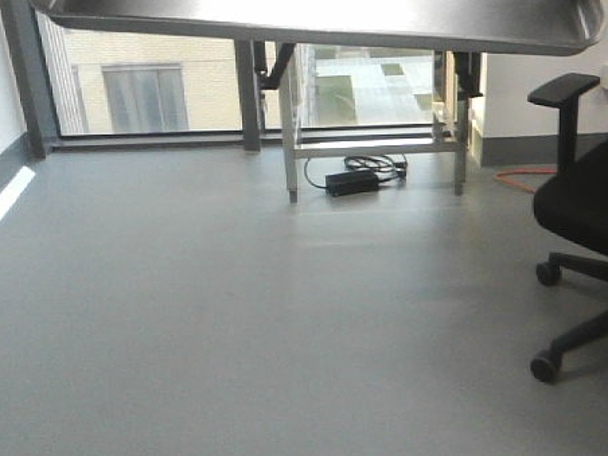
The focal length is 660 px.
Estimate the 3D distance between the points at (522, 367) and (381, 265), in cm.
53.6
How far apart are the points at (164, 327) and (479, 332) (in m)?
0.761
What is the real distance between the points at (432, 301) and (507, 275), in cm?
23.0
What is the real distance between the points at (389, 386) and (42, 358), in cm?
78.3
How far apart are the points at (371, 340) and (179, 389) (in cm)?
43.8
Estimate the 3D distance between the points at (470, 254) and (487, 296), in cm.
23.0
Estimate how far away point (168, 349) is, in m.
1.537
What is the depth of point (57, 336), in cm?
160.2
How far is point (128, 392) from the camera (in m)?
1.417
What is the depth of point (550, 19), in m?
0.287
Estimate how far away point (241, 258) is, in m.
1.893
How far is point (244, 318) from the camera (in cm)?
163.0
